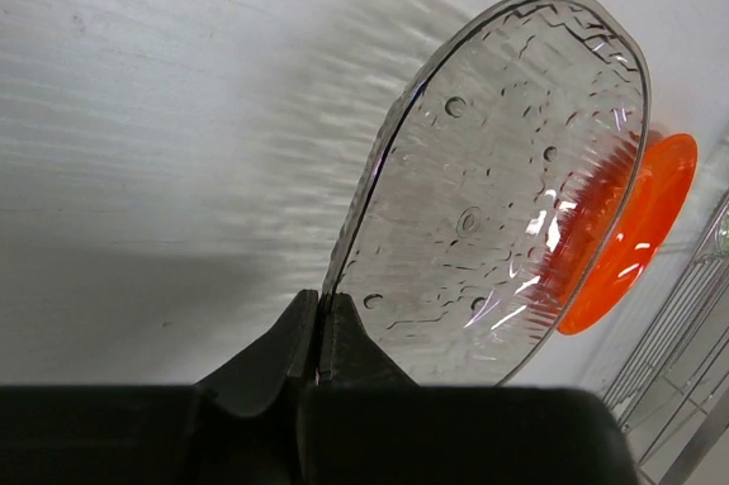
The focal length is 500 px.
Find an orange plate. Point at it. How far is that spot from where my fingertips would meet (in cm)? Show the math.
Where the fingertips would meet: pixel (325, 304), depth ~ 14.9 cm
Orange plate: pixel (663, 180), depth ~ 33.8 cm
Forward = object depth - fingertip depth = 33.8 - 14.9 = 18.9 cm
Right of the fingertips ~ 22.5 cm
Down from the fingertips ~ -6.3 cm
Total distance = sqrt(forward**2 + right**2 + down**2) = sqrt(18.9**2 + 22.5**2 + (-6.3)**2) = 30.1 cm
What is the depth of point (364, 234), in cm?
15.8
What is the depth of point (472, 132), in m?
0.165
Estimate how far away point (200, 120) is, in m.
0.128
